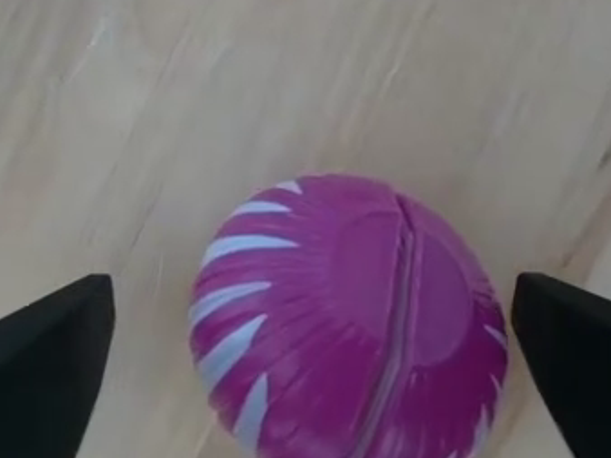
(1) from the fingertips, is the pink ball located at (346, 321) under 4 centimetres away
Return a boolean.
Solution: True
